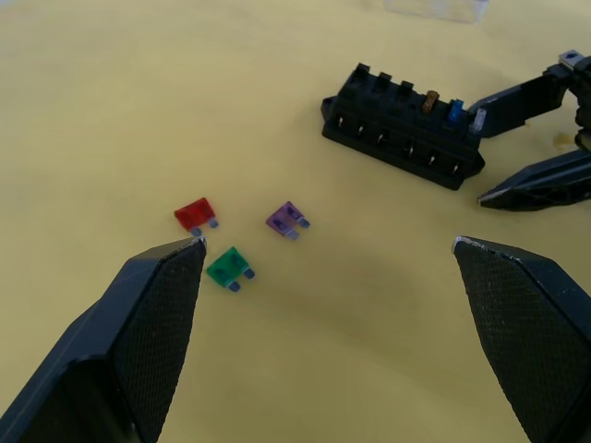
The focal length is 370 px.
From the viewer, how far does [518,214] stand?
22.7 cm

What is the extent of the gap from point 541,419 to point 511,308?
2.1cm

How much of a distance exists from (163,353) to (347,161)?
7.53 inches

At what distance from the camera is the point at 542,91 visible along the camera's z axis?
0.778ft

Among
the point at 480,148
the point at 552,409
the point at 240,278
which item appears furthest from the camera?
the point at 480,148

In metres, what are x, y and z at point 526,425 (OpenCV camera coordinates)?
(0.045, 0.040, 0.071)

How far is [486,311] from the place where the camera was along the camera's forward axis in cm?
8.8

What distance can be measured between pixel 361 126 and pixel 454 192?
74 millimetres

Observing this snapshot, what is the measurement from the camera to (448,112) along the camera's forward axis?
22.6 centimetres

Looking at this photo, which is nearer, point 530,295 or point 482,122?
point 530,295

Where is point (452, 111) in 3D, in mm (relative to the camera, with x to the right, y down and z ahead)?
(97, -69, 224)

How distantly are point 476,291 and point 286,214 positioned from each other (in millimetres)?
123

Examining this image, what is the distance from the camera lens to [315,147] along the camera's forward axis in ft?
0.81

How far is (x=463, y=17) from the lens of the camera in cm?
35.2

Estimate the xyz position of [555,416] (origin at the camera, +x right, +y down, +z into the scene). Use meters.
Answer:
(0.045, 0.034, 0.063)

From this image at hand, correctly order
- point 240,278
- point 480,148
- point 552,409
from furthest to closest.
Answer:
point 480,148 > point 240,278 > point 552,409

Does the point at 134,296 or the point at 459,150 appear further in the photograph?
the point at 459,150

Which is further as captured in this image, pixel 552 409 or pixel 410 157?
pixel 410 157

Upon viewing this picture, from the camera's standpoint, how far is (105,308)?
0.06 metres

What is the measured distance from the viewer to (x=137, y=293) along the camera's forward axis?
2.58 inches

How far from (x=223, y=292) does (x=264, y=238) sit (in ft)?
0.12

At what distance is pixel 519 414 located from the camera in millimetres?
73

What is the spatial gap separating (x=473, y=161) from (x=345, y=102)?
0.284 feet
